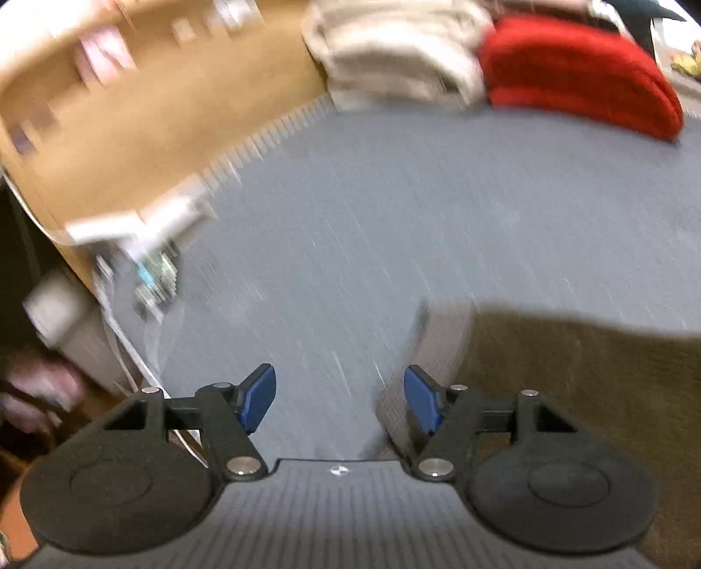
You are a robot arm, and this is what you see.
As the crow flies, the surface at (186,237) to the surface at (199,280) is 0.188 meters.
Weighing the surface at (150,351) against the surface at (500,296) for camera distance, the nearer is the surface at (500,296).
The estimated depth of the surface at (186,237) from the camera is 0.622 meters.
